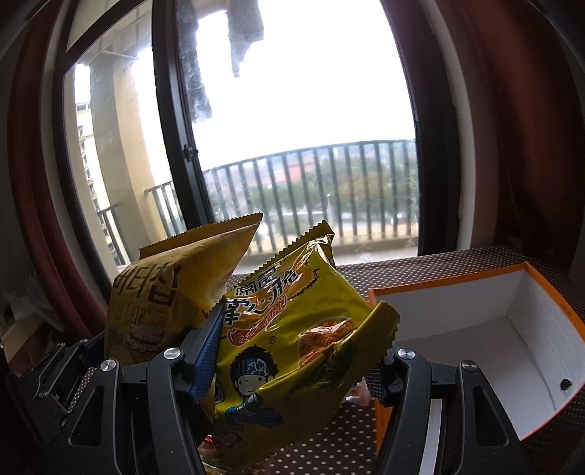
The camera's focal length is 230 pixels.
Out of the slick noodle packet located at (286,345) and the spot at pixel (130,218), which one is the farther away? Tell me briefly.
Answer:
The spot at pixel (130,218).
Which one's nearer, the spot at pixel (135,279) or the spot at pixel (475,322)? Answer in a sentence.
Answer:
That would be the spot at pixel (135,279).
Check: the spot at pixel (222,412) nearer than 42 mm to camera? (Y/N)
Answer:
N
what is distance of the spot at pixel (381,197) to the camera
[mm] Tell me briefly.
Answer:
Estimated at 702 mm.
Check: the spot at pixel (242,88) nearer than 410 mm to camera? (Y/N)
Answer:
N
